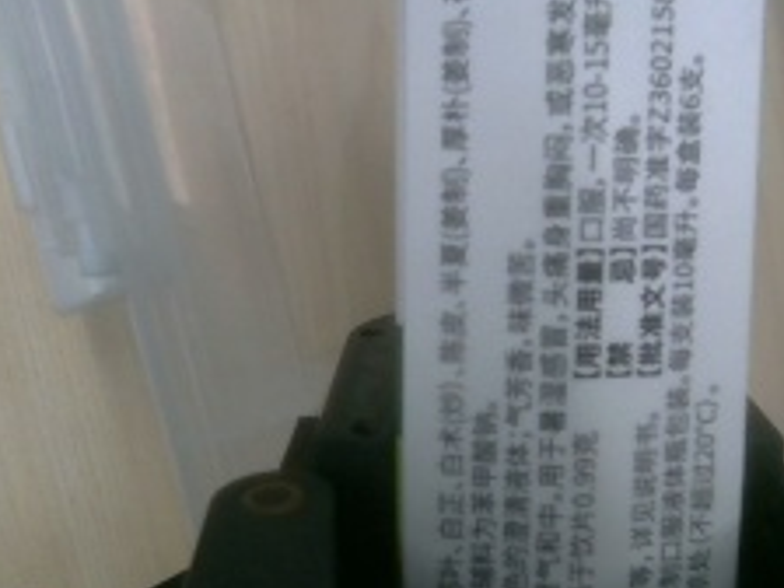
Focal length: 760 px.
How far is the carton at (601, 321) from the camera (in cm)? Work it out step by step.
Real size ≈ 3.2 cm
Edge pixels: (400, 319), (750, 324)
Size in the image = √((750 − 400)² + (324 − 319)²) = 350 px
Depth = focal length × real size ÷ size in the image = 760 × 3.2 ÷ 350 = 6.9 cm
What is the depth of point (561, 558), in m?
0.07
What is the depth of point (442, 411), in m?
0.07
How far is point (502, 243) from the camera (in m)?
0.07
